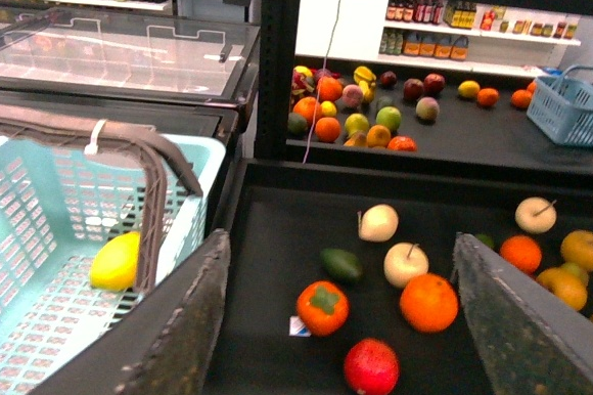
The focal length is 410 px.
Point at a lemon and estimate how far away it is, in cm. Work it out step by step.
Pixel: (112, 272)
Edge pixels: (111, 289), (117, 236)
Size in the image = √((117 − 111)² + (289 − 236)²) = 53 px
Actual size ≈ 6.6 cm
Depth = focal length × actual size / size in the image = 410 × 6.6 / 53 = 51.1 cm
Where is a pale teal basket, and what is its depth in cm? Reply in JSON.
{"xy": [51, 205], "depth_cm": 55.6}
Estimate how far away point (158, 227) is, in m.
0.32
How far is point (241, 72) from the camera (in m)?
1.27
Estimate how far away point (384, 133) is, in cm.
122.8
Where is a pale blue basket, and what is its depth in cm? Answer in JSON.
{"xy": [574, 113], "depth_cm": 134.3}
